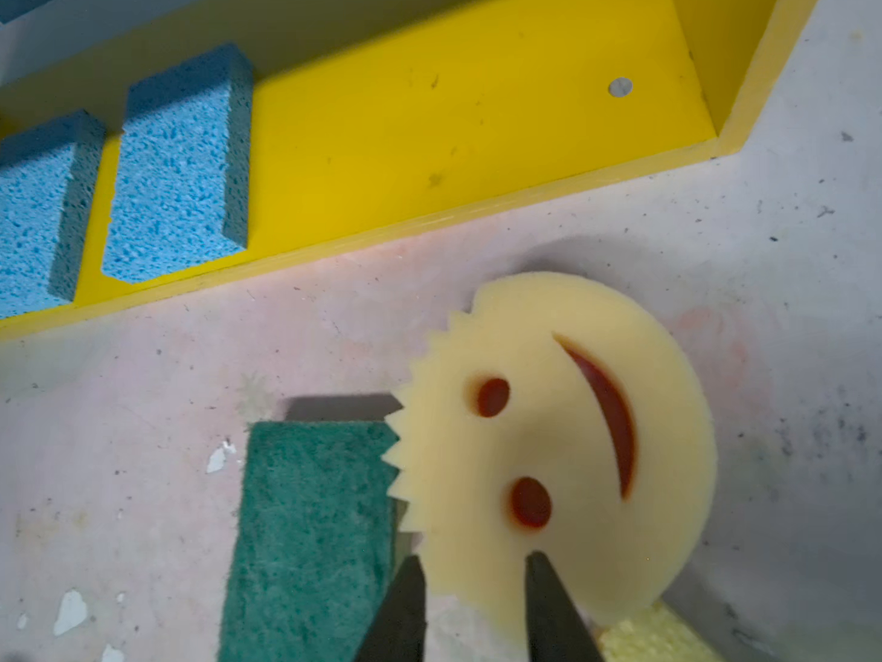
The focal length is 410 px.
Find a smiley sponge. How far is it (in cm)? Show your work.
Pixel: (557, 438)
Edge pixels: (465, 602), (642, 308)
Span in pixels = √((642 - 465)² + (602 - 308)²) = 343 px
True span ≈ 9.9 cm
Depth = focal length · true span / span in pixels = 410 · 9.9 / 343 = 11.8 cm
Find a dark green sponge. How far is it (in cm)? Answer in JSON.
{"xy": [307, 546], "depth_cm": 15.8}
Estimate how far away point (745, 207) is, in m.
0.17
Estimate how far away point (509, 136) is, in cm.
18.9
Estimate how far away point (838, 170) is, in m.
0.16
